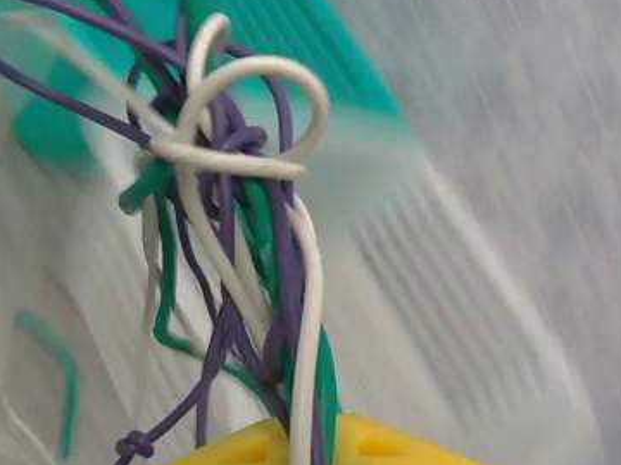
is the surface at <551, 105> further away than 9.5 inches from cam Yes.
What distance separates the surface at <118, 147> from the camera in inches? 11.3 inches.
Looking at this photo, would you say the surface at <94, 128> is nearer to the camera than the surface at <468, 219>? Yes.
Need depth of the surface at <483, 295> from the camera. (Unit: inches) 21.1 inches.
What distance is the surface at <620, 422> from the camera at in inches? 21.4 inches.
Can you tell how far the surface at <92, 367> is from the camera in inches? 13.5 inches.
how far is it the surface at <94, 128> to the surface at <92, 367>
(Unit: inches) 5.1 inches.
